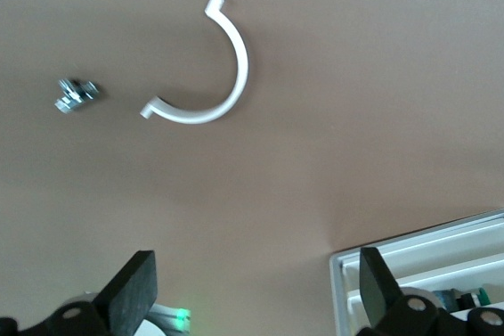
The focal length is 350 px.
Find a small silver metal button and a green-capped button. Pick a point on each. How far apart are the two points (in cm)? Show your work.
Small silver metal button: pixel (75, 94), depth: about 47.3 cm
Green-capped button: pixel (471, 298), depth: about 44.6 cm
Gap in the image plane: about 59.7 cm
Depth gap = 47.3 - 44.6 = 2.7 cm
Straight-line distance = sqrt(gap in the image plane^2 + depth gap^2) = sqrt(59.7^2 + 2.7^2) = 59.8 cm
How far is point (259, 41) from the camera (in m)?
0.447
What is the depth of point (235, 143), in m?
0.503
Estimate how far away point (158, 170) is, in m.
0.530
